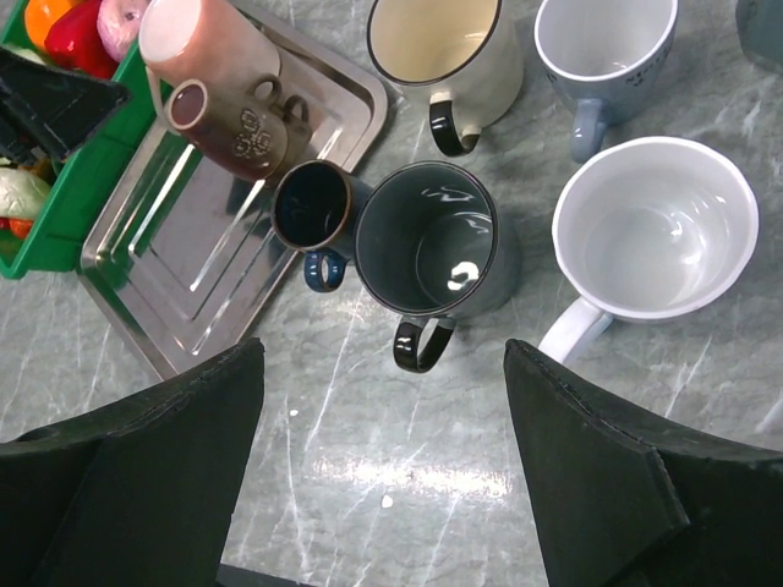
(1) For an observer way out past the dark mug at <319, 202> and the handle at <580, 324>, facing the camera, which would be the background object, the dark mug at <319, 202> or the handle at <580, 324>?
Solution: the handle
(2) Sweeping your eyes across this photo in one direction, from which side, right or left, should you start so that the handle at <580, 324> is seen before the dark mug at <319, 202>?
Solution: right
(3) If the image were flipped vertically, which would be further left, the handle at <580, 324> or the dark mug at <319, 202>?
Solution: the dark mug
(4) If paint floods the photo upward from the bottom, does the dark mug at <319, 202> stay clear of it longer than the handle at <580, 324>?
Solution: yes
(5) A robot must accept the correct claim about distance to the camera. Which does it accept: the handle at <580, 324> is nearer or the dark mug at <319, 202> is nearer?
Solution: the handle is nearer
